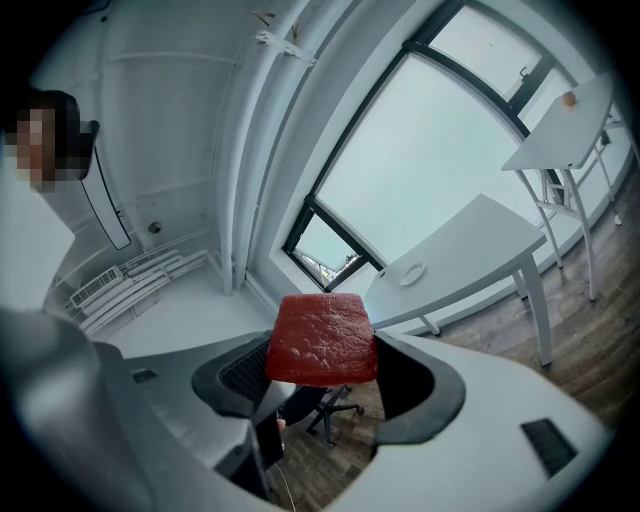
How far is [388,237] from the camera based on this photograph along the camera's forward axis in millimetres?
1348

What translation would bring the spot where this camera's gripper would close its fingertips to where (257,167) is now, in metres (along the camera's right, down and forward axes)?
(-0.466, -0.707, 0.889)

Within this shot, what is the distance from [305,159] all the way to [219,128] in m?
1.241

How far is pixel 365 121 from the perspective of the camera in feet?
3.177

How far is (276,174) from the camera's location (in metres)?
1.267

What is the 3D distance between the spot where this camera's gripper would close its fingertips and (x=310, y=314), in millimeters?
8

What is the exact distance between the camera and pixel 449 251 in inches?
20.11

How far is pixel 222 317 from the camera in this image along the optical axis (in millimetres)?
2084

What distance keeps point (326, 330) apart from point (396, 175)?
1.329m

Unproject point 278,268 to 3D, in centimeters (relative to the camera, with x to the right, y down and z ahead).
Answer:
(-56.4, 18.8, 197.8)

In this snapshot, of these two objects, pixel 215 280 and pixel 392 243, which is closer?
pixel 392 243

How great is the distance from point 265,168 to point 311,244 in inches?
44.74

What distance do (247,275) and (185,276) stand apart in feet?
3.826

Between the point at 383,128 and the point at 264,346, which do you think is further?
the point at 383,128

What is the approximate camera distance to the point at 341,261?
1.933 meters

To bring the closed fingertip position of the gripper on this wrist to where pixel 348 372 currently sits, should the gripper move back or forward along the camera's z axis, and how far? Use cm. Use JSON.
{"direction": "back", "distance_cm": 2.5}

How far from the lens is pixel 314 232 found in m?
1.868

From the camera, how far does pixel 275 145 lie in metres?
1.001

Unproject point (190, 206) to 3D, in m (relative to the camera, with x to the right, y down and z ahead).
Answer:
(-2.039, -0.754, 1.878)

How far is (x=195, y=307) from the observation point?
6.381ft

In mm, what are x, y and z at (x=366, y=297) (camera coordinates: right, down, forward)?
(298, 280, 939)

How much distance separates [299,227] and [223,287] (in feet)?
5.762

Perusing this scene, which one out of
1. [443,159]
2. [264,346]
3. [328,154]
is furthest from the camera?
[328,154]

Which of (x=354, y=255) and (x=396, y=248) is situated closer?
(x=396, y=248)

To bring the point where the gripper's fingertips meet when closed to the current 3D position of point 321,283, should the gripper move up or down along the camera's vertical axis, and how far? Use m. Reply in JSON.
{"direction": "down", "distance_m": 0.349}

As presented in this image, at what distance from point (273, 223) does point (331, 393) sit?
188.8 cm

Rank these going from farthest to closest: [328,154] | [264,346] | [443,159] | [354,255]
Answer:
[354,255]
[328,154]
[443,159]
[264,346]
